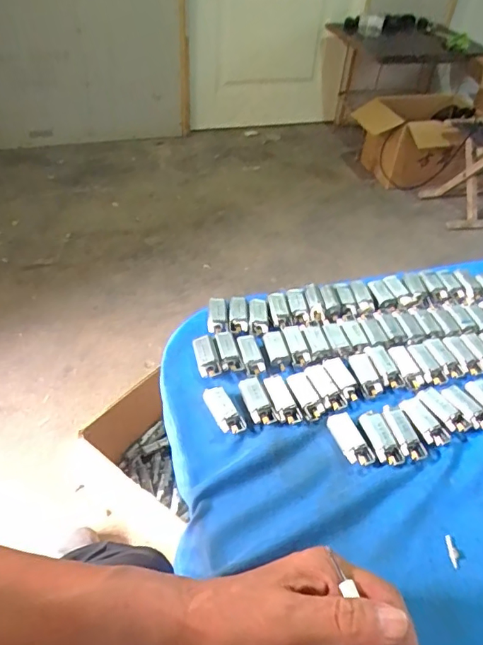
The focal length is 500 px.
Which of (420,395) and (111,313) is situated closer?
(420,395)

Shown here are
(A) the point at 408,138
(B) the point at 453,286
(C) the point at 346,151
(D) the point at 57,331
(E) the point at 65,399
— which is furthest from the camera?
(C) the point at 346,151

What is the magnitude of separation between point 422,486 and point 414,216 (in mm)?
1632

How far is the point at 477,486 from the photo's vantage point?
0.389 m

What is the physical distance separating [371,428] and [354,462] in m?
0.032

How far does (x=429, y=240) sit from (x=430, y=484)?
61.16 inches

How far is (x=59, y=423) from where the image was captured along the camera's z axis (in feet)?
3.859

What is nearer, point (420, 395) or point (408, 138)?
point (420, 395)

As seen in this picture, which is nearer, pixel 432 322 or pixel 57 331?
pixel 432 322

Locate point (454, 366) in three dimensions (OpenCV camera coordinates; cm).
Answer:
(19.9, 4.1, 46.8)

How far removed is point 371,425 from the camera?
0.408 meters

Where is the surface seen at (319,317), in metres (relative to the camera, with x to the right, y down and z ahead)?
(0.079, -0.005, 0.506)

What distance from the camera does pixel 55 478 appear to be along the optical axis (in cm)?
106.3

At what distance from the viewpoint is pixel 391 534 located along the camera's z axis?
35.8 centimetres

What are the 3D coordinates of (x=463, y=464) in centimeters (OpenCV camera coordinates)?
(17.8, 11.4, 40.1)

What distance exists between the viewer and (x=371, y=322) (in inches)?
19.78

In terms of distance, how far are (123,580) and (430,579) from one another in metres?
0.205

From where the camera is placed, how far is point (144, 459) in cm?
104.8

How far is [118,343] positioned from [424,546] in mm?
1106

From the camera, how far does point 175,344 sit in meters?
0.478

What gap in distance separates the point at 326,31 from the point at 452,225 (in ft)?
3.529

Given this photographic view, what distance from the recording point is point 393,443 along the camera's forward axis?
400 millimetres

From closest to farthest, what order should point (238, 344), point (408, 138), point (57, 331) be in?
point (238, 344) → point (57, 331) → point (408, 138)
